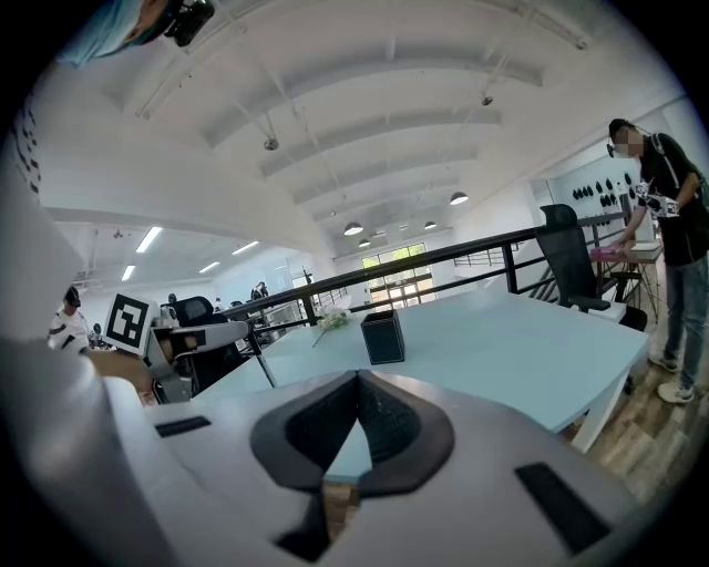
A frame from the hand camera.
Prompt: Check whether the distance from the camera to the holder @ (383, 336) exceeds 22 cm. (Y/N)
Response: Y.

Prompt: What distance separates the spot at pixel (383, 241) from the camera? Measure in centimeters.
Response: I'd estimate 696.4 cm.

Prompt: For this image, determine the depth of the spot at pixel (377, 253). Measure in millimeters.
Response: 7103 mm.

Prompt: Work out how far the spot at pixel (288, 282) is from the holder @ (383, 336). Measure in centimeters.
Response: I get 632.5 cm.

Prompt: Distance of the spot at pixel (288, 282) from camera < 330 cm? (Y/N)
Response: N.

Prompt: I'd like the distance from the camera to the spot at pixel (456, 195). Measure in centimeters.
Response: The camera is 399.3 cm from the spot at pixel (456, 195).

